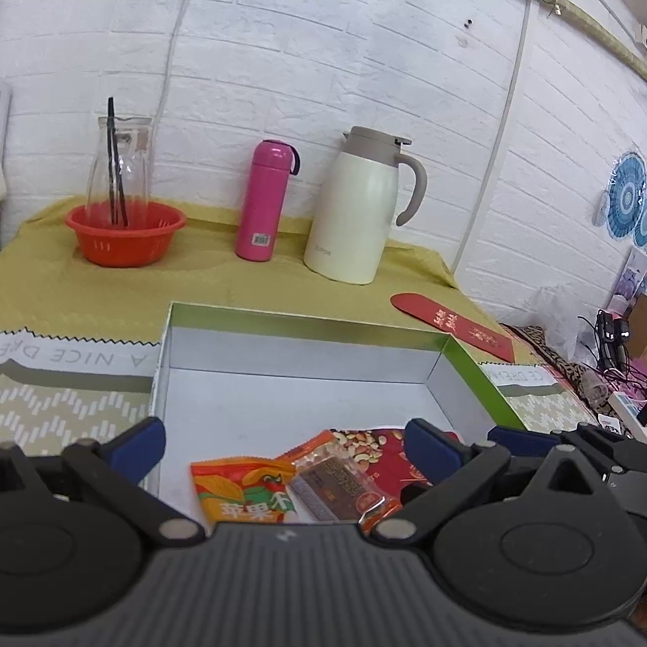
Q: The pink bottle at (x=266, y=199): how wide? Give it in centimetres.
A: Somewhere near 6.2 centimetres.
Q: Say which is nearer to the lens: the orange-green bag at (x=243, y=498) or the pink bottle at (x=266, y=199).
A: The orange-green bag is closer.
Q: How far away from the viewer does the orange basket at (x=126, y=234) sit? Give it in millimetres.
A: Roughly 422 millimetres from the viewpoint.
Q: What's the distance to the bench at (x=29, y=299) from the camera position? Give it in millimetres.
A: Close to 353 millimetres.
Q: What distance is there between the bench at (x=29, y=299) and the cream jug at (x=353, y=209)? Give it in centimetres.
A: My estimate is 47.3 centimetres.
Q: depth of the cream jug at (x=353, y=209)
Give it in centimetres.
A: Maybe 55.3 centimetres.
